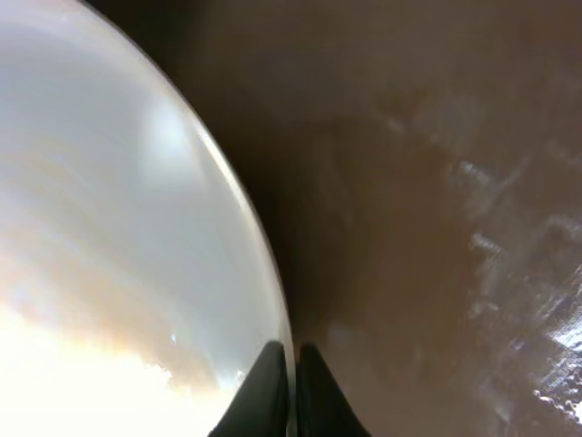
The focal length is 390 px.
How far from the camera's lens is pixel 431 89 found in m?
0.090

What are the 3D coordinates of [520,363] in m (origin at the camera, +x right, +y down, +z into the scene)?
(0.057, 0.036, 0.097)

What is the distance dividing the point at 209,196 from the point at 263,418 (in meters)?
0.063

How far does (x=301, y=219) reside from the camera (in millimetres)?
103

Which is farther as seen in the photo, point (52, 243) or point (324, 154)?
point (52, 243)

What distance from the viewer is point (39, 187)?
4.91 inches

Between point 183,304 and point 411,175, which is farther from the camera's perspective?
point 183,304

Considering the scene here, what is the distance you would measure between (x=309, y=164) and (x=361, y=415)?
71 mm

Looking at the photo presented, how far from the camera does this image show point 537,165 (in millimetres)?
88

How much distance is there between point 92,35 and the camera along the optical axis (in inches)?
4.12

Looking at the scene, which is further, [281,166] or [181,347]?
[181,347]

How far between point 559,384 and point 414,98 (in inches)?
3.09

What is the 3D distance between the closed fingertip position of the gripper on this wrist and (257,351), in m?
0.019

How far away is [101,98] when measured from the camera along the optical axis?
0.108 m

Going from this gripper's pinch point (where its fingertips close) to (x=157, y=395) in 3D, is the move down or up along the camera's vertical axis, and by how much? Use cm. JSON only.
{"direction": "down", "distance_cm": 2.4}

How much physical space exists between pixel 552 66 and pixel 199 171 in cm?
8.6

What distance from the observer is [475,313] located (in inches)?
3.84

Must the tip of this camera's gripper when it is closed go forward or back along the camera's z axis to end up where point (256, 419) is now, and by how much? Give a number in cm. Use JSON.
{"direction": "back", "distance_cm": 3.5}

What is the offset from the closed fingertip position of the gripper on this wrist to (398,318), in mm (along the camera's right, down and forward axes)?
(28, -9, 7)

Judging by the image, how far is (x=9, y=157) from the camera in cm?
12.5

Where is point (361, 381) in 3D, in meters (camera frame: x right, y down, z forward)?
(0.020, 0.045, 0.108)

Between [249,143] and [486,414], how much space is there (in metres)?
0.094

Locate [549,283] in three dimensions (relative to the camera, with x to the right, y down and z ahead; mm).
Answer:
(61, 15, 92)

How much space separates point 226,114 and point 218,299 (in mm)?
52

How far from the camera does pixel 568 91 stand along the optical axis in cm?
8.4
